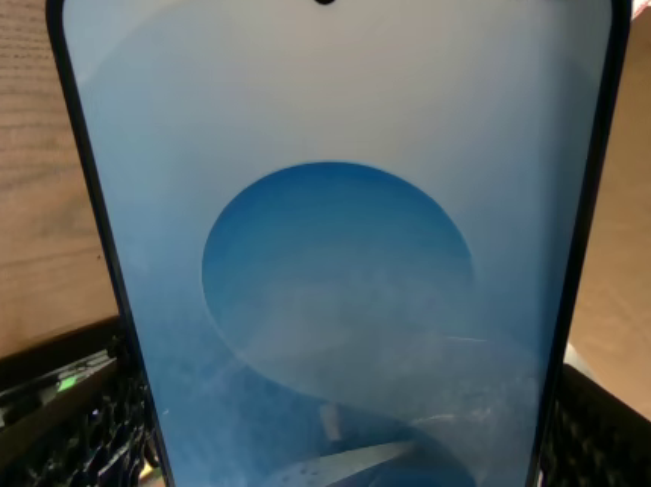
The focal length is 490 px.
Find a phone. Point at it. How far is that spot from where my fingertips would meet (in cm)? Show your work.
Where the fingertips would meet: at (343, 389), depth: about 9.5 cm
Phone: at (339, 99), depth: about 6.7 cm
Forward = object depth - fingertip depth = 6.7 - 9.5 = -2.8 cm
Right of the fingertips: about 0.0 cm
Down from the fingertips: about -5.0 cm
Distance = sqrt(forward^2 + right^2 + down^2) = sqrt((-2.8)^2 + 0.0^2 + (-5.0)^2) = 5.7 cm
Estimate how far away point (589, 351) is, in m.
0.904
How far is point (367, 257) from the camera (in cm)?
7.6
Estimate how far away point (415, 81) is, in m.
0.066
